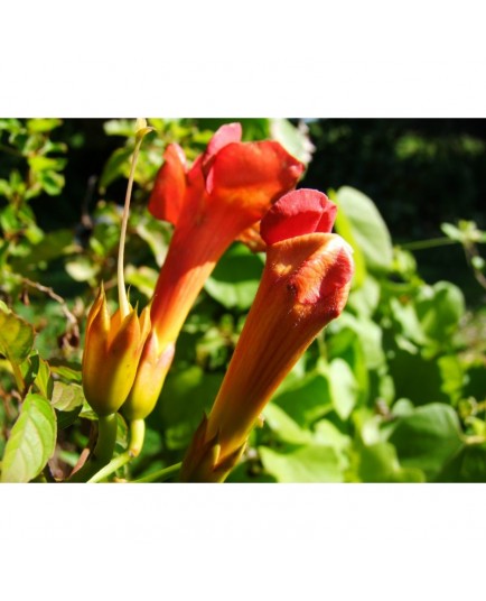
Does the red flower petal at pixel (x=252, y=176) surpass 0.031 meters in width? No
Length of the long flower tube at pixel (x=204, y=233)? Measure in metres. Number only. 0.082
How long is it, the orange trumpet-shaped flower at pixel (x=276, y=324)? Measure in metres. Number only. 0.070
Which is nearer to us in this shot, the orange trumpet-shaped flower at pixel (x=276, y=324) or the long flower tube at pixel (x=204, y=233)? orange trumpet-shaped flower
